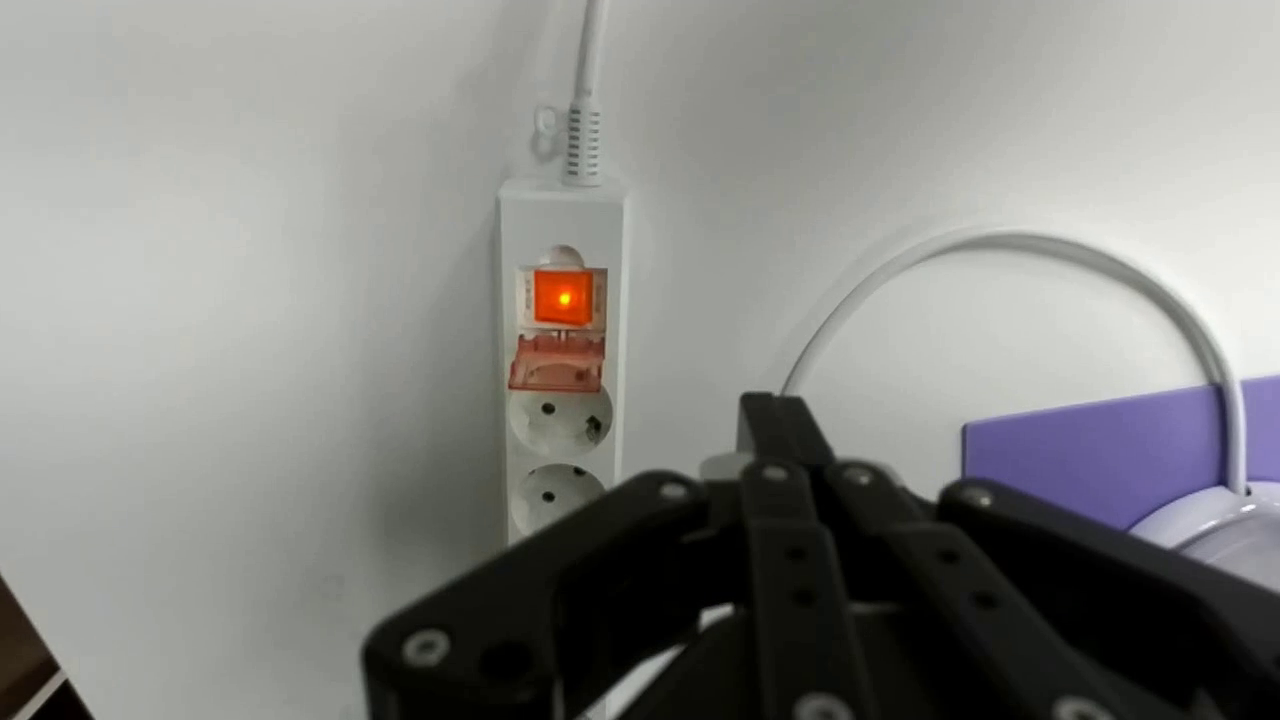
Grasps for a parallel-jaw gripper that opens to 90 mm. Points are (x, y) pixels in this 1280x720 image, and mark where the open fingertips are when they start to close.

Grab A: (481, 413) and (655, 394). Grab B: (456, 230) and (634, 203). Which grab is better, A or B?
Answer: A

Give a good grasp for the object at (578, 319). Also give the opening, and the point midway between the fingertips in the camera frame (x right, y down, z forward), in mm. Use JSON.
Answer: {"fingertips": [[479, 361], [649, 367]], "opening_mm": 69, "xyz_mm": [-32, 0, 295]}

